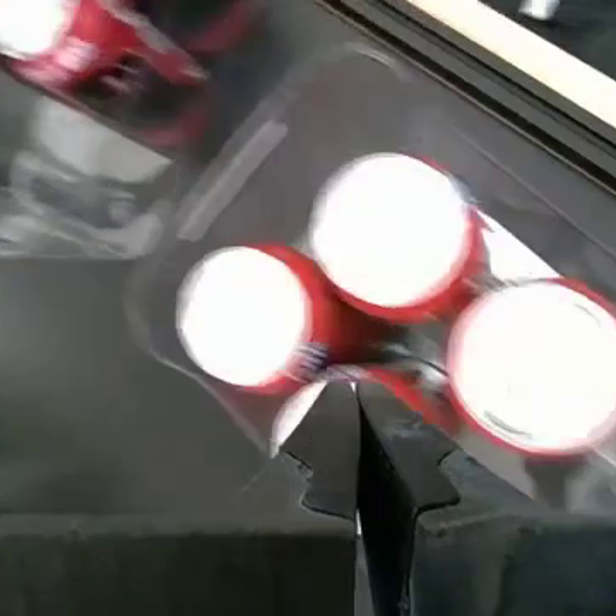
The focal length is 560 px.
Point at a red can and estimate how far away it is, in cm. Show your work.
Pixel: (397, 221)
Opposite edges: (386, 152), (406, 322)
Size in pixels = sqrt((406 - 386)**2 + (322 - 152)**2) = 171 px
Actual size ~ 6.3 cm
Depth = focal length * actual size / size in pixels = 560 * 6.3 / 171 = 20.6 cm
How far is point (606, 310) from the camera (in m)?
0.18
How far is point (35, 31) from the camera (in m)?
0.34
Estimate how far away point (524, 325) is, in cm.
18.2
